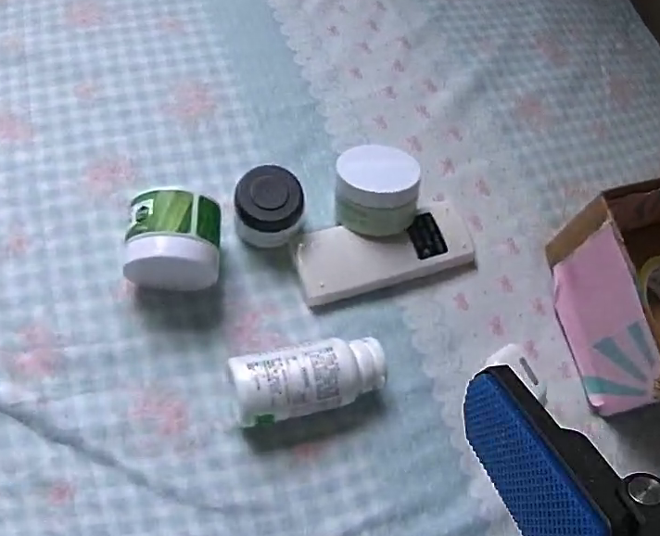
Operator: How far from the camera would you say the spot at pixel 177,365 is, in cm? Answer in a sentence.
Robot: The spot at pixel 177,365 appears at a camera distance of 39.6 centimetres.
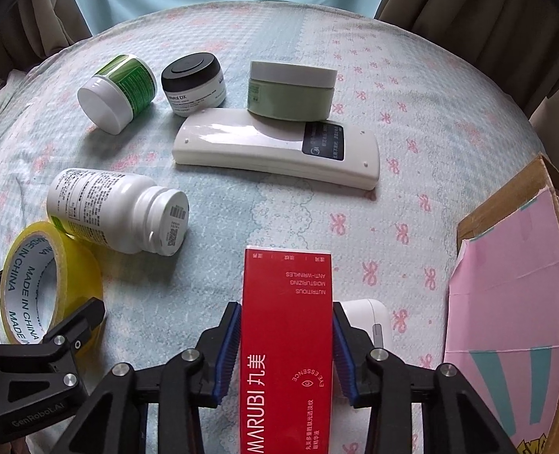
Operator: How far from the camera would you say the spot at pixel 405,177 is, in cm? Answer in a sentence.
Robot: The spot at pixel 405,177 appears at a camera distance of 17.3 centimetres.
